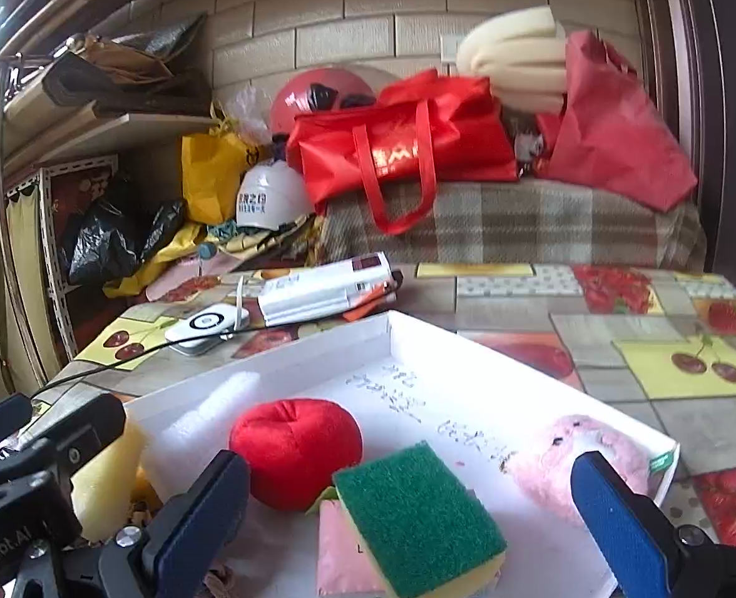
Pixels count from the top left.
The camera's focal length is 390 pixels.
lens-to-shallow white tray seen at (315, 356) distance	28.7 centimetres
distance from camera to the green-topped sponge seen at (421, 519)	11.0 centimetres
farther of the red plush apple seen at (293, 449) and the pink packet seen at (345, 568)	the red plush apple
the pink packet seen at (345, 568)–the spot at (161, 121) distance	90.7 centimetres
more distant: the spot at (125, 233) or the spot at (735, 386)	the spot at (125, 233)
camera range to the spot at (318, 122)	66.6 centimetres
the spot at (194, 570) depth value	6.5 centimetres
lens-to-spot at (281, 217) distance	80.0 centimetres
